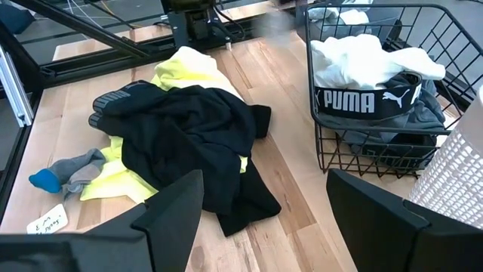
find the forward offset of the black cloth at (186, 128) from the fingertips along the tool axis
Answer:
22.0 cm
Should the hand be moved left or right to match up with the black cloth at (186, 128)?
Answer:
left
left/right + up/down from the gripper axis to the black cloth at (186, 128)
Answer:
9.2 cm left, 5.2 cm down
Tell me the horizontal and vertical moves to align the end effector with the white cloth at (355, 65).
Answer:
13.4 cm right, 3.0 cm up
